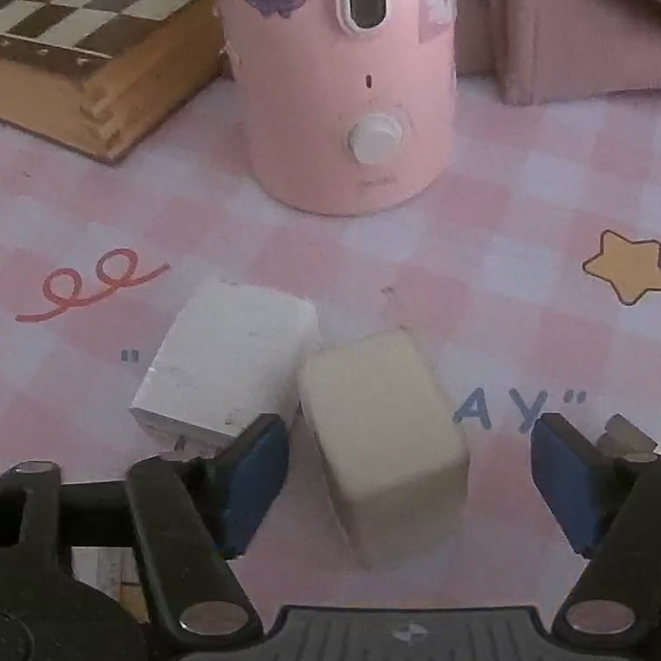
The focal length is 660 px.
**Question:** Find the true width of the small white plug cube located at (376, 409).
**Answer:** 3.0 cm

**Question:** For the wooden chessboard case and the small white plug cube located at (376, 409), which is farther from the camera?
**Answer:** The wooden chessboard case

